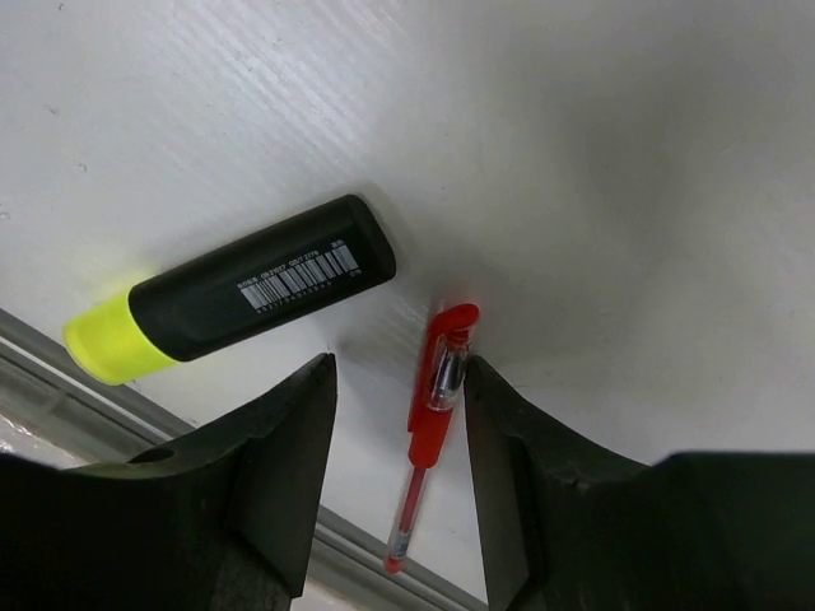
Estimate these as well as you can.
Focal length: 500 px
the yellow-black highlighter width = 1 inch
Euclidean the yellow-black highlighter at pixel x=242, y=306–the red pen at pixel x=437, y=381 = 2 inches
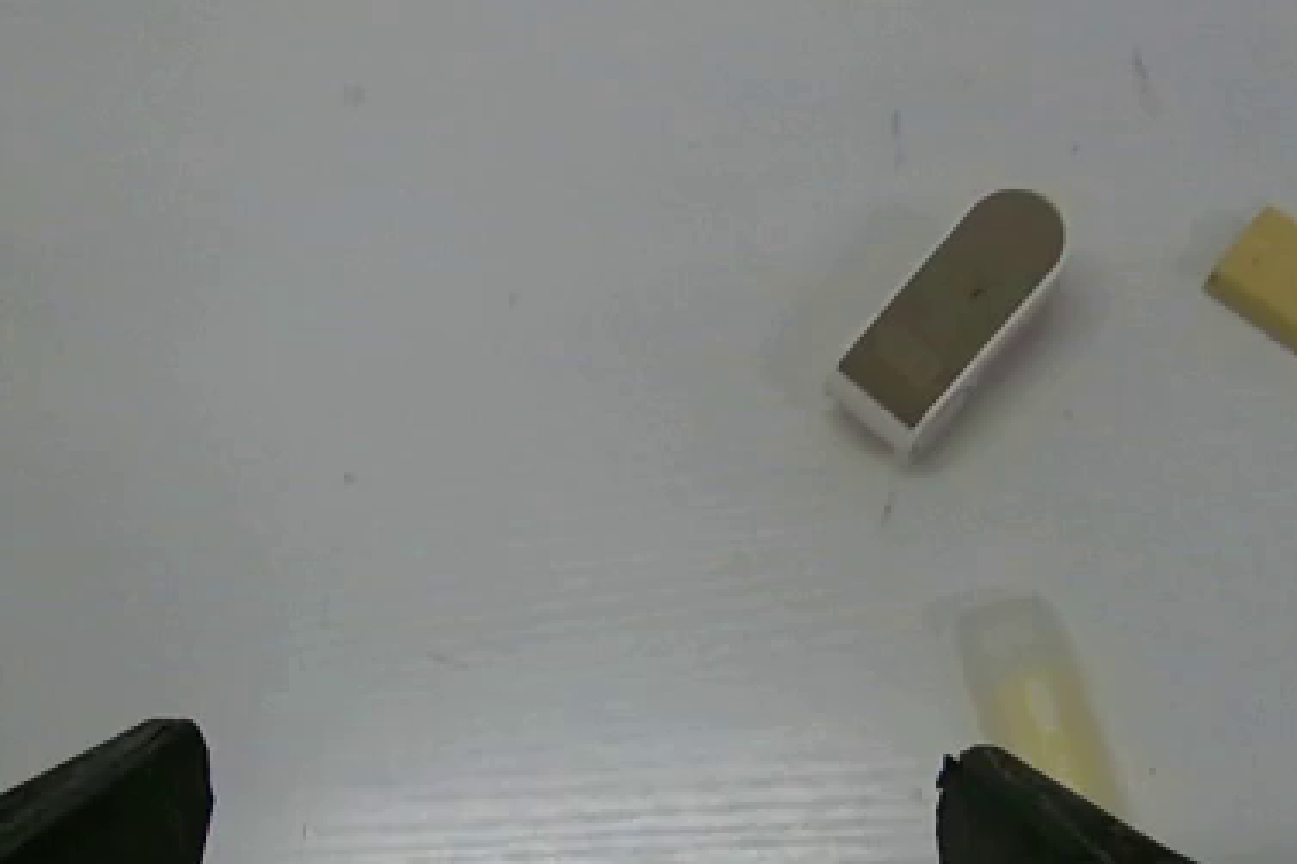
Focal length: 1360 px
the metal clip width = 1 inch
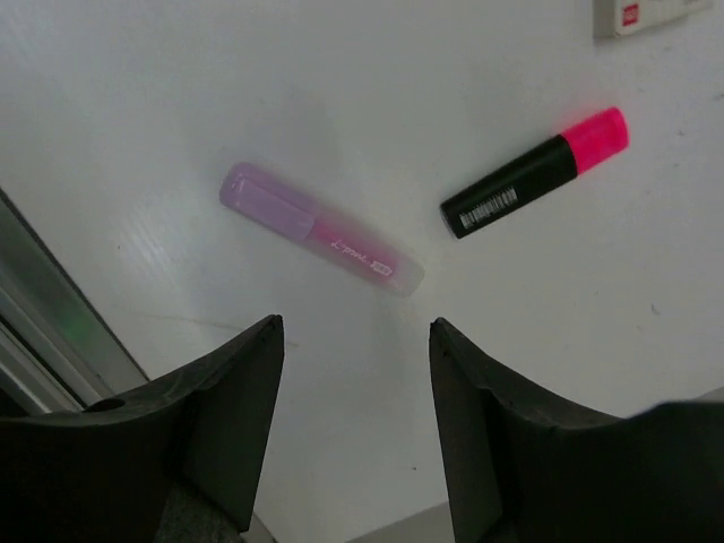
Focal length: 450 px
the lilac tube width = 1 inch
